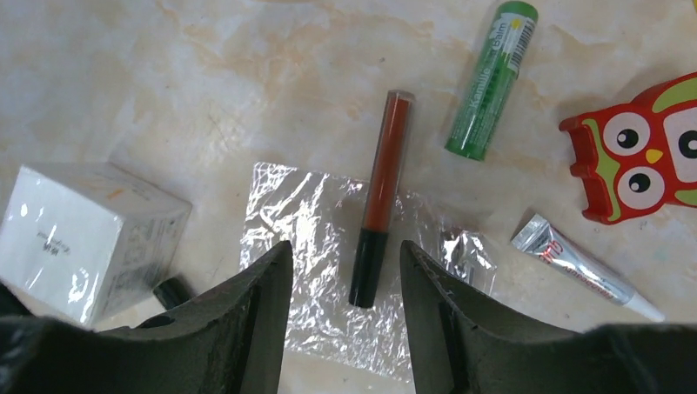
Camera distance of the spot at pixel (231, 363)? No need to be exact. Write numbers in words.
seven centimetres
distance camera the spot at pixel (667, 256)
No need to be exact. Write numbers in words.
seventeen centimetres
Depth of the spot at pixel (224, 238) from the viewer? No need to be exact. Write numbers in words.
twenty centimetres
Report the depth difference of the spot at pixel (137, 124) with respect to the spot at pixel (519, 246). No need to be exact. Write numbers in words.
three centimetres
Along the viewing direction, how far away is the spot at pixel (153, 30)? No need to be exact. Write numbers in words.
twenty centimetres
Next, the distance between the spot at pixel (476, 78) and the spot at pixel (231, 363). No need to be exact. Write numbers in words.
fifteen centimetres
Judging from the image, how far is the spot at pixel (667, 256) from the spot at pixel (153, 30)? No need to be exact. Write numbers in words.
twenty-eight centimetres
